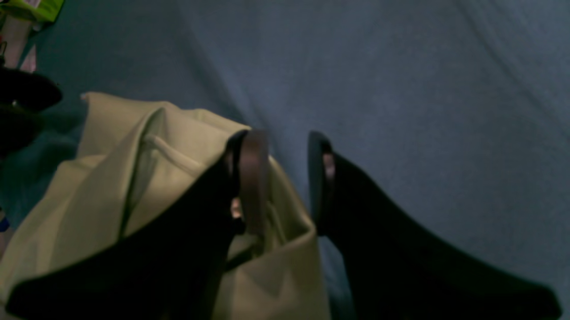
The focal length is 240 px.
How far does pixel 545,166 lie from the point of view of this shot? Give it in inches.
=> The camera is 4.1 inches from pixel 545,166.
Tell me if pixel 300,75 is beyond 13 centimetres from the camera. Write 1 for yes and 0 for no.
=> 1
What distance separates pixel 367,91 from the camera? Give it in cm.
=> 14.2 centimetres or so.
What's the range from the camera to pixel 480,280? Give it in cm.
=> 4.5 centimetres.
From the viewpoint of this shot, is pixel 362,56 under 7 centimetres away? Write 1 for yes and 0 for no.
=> 0
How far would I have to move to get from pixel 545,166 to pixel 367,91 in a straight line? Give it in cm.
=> Approximately 8.6 centimetres.
